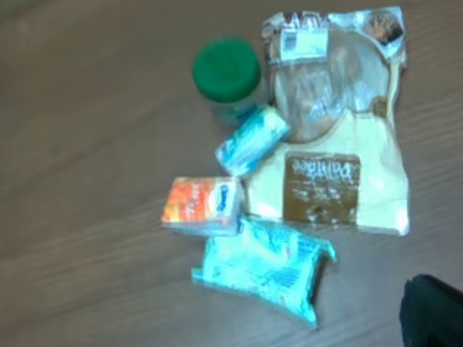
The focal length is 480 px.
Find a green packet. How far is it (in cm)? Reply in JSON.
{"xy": [259, 263], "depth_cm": 43.4}
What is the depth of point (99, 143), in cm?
57.6
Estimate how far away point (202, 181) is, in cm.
47.7
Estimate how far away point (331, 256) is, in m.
0.420
